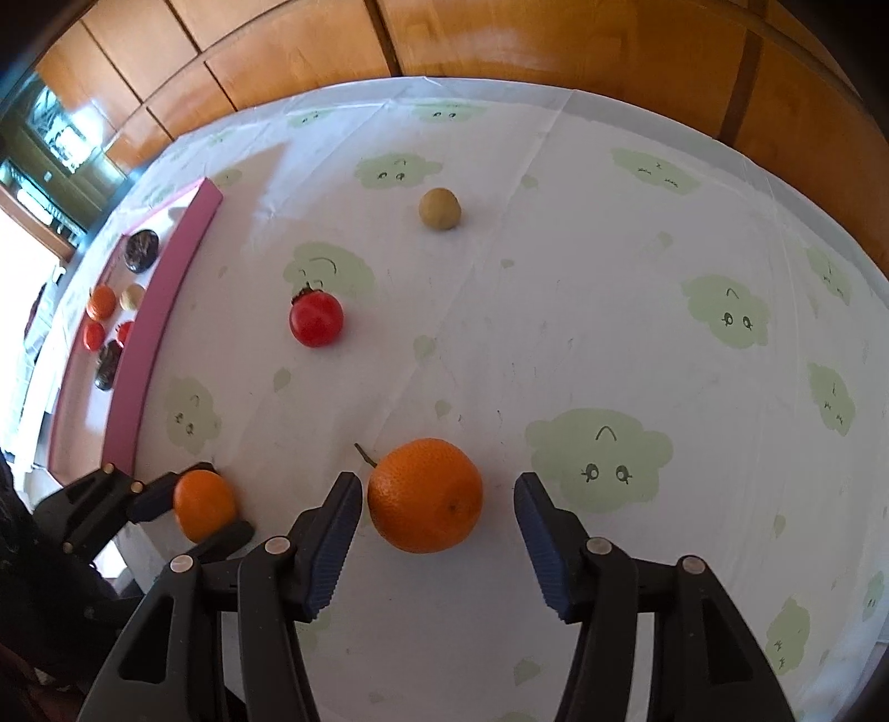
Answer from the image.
If the items were numbered upward starting from the bottom of the picture, which of the small tan fruit at pixel [439, 206] or the big orange at pixel [424, 490] gets the smaller number?
The big orange.
Picture a shutter sliding down over the image from the top. Which gets covered first: the small tan fruit at pixel [439, 206] or the big orange at pixel [424, 490]?
The small tan fruit.
If the camera may only move in a straight line, which of the small tan fruit at pixel [439, 206] or the big orange at pixel [424, 490] is the shorter trip to bump?
The big orange.
